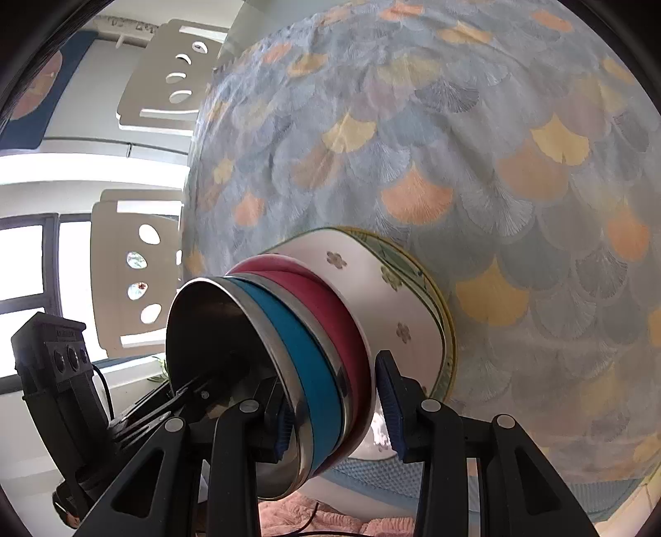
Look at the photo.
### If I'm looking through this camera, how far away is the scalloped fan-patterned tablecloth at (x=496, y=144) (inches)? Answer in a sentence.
The scalloped fan-patterned tablecloth at (x=496, y=144) has a depth from the camera of 5.4 in.

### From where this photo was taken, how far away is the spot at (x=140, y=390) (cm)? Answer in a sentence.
Relative to the camera, the spot at (x=140, y=390) sits at a depth of 121.9 cm.

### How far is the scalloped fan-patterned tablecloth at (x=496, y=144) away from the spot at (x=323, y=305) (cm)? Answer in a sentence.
The estimated distance from the spot at (x=323, y=305) to the scalloped fan-patterned tablecloth at (x=496, y=144) is 17.3 cm.

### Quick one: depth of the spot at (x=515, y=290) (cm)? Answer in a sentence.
The estimated depth of the spot at (x=515, y=290) from the camera is 14.6 cm.

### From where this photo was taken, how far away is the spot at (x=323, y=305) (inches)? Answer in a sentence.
The range from the camera to the spot at (x=323, y=305) is 4.2 in.

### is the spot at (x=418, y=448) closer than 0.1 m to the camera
yes

